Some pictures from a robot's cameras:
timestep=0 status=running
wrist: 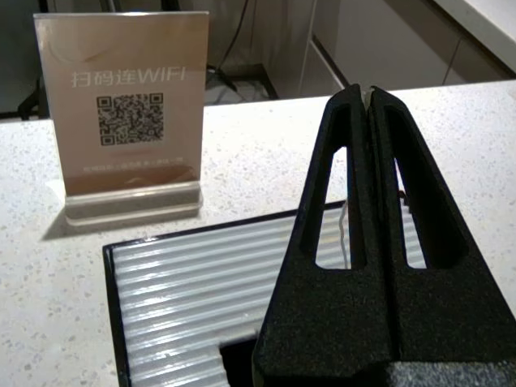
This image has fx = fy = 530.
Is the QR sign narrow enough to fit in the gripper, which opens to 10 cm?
Yes
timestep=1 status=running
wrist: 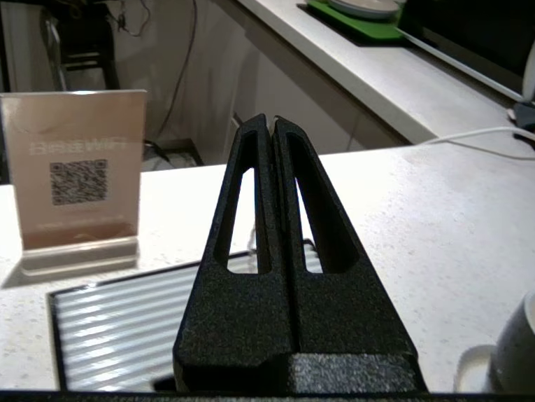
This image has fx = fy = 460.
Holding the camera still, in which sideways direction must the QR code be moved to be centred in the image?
Right
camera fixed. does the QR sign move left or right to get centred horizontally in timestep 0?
Right
